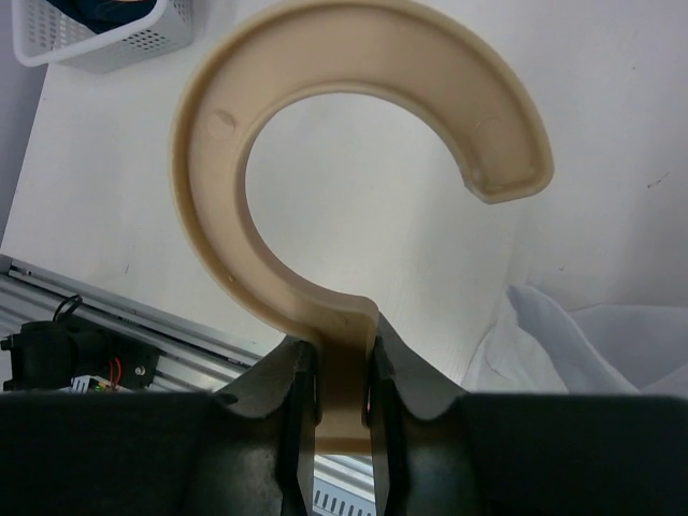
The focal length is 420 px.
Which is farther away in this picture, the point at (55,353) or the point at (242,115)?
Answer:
I think the point at (55,353).
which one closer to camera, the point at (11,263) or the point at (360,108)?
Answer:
The point at (360,108) is the nearer one.
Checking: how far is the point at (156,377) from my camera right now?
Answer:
60.2cm, roughly.
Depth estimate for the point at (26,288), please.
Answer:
It's 69.5cm away.
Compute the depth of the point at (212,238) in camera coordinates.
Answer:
The camera is 9.7cm from the point at (212,238).
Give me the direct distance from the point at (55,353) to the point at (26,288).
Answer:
~25.8cm
